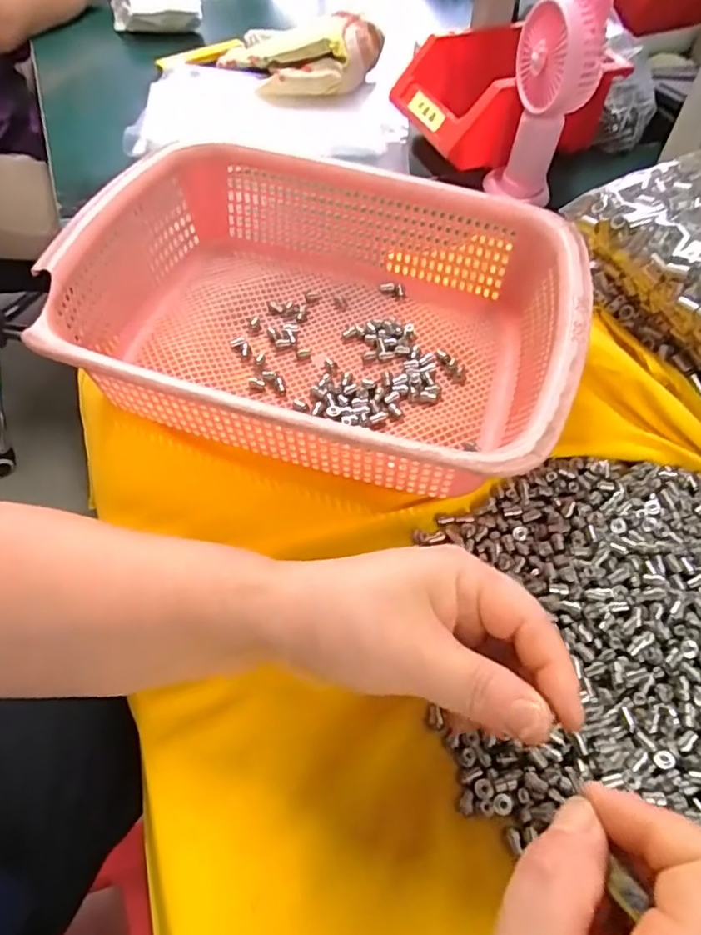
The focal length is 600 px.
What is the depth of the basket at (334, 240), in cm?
36.8
